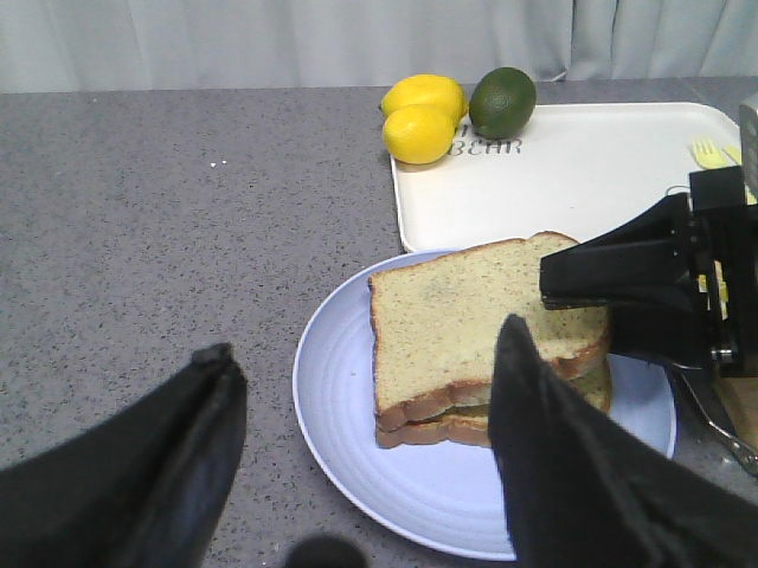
the green fruit breadth: 0.06 m
3D distance between the green fruit at (x=503, y=99) and the plate at (x=345, y=392): 0.36 m
farther from lens, the green fruit or the plate: The green fruit
